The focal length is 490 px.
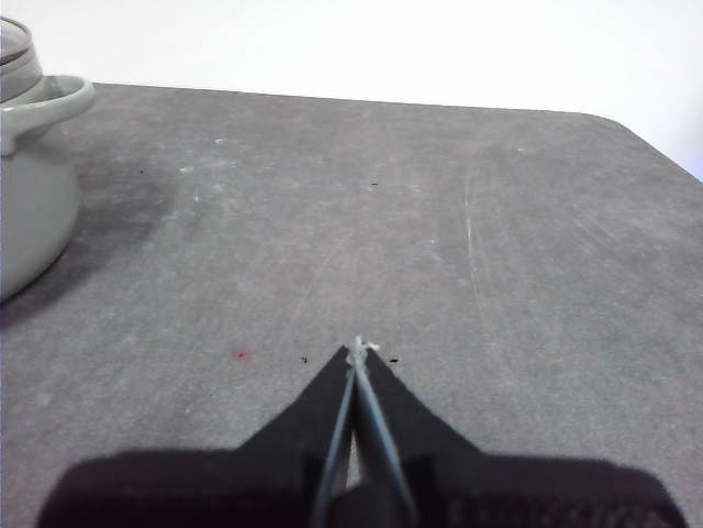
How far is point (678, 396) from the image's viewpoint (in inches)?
11.22

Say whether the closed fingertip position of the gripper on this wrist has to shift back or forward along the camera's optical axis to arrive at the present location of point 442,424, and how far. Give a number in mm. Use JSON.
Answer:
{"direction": "back", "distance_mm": 44}

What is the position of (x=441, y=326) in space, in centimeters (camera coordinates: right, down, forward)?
(5.2, 4.1, 32.1)

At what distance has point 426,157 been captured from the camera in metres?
0.56

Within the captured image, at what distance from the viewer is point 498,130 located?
659 mm

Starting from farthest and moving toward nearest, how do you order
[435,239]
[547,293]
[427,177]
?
[427,177], [435,239], [547,293]

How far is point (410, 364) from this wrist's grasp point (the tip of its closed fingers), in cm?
16.4

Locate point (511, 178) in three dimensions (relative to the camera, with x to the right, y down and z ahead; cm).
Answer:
(16.0, -8.8, 52.4)

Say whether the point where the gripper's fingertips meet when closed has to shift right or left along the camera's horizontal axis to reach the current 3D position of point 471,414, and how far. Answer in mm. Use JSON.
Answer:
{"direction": "right", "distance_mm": 60}

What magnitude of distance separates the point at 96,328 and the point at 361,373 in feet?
0.81

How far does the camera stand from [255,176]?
0.49m

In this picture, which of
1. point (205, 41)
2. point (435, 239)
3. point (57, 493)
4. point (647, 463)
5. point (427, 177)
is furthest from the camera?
point (205, 41)

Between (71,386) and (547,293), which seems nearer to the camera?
(71,386)

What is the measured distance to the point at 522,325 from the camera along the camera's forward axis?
12.90 inches

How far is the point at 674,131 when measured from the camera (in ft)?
2.39

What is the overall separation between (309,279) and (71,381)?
0.15 metres

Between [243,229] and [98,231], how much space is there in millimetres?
109

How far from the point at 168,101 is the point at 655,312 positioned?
1.986 ft

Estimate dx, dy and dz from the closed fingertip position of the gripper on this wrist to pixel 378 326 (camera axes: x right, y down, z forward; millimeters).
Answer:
(12, 15, 184)

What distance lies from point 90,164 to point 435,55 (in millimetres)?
449

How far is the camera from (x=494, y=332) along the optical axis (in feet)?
1.05

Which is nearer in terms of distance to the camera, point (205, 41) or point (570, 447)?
point (570, 447)

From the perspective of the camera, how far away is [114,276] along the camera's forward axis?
340 millimetres

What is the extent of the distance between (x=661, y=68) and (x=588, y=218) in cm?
37.5

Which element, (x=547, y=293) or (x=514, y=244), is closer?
(x=547, y=293)

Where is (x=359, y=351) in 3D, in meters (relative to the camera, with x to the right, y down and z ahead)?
(0.000, 0.022, 0.120)

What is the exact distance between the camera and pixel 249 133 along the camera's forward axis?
1.910ft
